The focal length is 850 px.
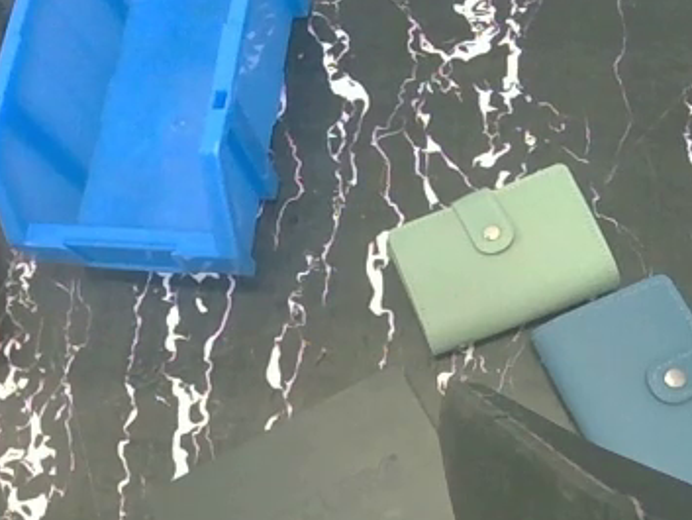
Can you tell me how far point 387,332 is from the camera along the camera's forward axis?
1.644 feet

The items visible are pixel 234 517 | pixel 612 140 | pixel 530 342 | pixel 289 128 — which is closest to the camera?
pixel 234 517

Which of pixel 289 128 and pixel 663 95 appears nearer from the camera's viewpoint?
pixel 663 95

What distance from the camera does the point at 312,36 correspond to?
23.01 inches

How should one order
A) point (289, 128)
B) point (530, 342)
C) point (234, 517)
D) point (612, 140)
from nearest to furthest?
point (234, 517), point (530, 342), point (612, 140), point (289, 128)

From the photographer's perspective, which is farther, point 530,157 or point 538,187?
point 530,157

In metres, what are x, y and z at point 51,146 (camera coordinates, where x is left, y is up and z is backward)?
(0.188, 0.073, -0.526)

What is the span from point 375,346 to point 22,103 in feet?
0.842

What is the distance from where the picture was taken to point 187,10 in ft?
1.985

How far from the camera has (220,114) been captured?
17.32 inches

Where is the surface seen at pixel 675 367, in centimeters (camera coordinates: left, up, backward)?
(-15.9, -5.4, -44.5)

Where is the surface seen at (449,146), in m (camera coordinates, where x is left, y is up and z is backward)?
(-0.061, 0.069, -0.537)

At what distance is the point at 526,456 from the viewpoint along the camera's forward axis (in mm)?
112

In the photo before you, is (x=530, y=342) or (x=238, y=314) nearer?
(x=530, y=342)

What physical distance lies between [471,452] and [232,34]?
14.34 inches

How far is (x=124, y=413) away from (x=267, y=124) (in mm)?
200

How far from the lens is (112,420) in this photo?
50.9 centimetres

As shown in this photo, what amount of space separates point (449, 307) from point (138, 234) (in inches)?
7.17

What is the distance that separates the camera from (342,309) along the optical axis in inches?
20.11

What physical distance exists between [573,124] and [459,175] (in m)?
0.071

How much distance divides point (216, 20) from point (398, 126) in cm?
15.8

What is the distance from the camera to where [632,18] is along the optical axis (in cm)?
54.6

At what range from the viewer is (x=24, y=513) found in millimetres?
498
